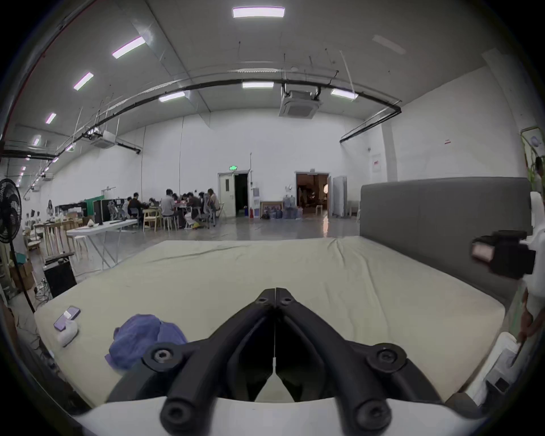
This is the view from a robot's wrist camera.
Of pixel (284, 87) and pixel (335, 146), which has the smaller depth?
Pixel (284, 87).
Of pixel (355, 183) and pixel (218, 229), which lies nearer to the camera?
Pixel (218, 229).
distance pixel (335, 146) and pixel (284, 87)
15.8 feet.
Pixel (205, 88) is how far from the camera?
15.1 feet.
